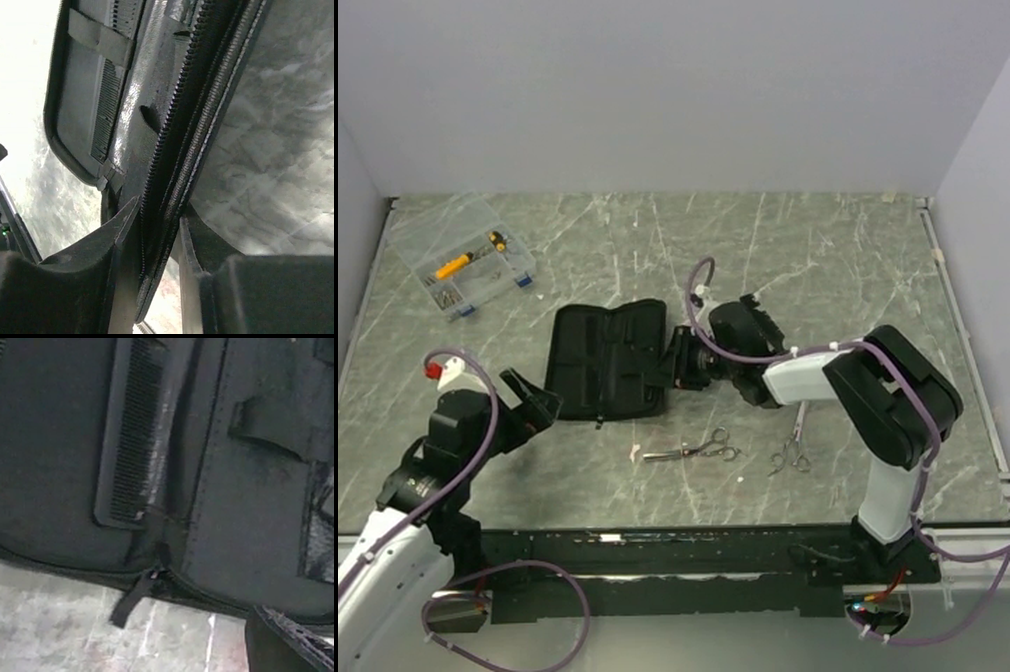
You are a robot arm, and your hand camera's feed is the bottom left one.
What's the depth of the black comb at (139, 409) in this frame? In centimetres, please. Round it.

~25 cm

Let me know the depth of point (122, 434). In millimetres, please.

~248 mm

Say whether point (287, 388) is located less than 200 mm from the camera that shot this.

no

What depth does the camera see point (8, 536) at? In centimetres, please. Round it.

~21 cm

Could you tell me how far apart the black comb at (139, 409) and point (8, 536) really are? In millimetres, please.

~77 mm

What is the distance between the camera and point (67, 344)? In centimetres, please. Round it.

~23 cm

